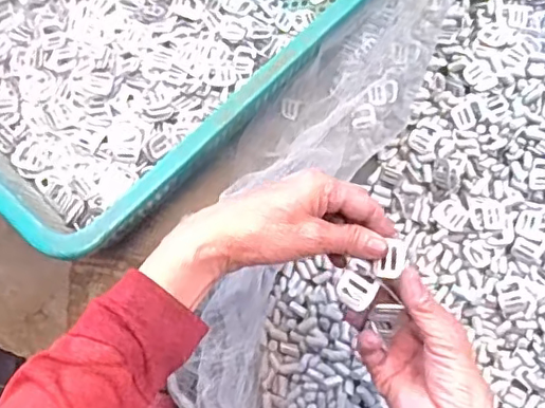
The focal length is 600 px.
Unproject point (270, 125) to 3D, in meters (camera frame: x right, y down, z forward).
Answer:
(-0.002, -0.083, 0.639)

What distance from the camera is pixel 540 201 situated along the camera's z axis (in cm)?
57.7

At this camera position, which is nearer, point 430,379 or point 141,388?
point 141,388

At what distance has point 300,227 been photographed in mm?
366

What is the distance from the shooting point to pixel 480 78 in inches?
24.12

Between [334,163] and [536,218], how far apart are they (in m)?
0.203

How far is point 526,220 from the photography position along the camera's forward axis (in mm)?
579

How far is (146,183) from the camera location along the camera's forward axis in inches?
20.45

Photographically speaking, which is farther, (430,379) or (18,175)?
(18,175)

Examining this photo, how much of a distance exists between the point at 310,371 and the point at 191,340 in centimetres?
24.0

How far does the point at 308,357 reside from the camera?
0.576 metres

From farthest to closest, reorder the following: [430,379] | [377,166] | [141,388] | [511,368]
[377,166]
[511,368]
[430,379]
[141,388]

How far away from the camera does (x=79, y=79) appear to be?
631 mm

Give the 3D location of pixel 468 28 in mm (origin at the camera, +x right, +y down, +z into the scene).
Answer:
(213, -192, 649)

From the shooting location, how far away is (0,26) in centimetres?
66.4

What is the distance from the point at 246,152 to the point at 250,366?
0.230 metres

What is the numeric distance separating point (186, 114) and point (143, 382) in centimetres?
34.3

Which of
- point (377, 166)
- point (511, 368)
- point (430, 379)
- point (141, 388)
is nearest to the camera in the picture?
point (141, 388)

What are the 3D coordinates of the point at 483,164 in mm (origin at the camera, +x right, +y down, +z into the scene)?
(213, -40, 601)

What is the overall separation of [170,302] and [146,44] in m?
0.384

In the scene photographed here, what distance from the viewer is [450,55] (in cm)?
63.7

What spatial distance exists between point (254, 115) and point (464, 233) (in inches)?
9.83

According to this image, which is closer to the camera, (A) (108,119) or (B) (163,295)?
(B) (163,295)
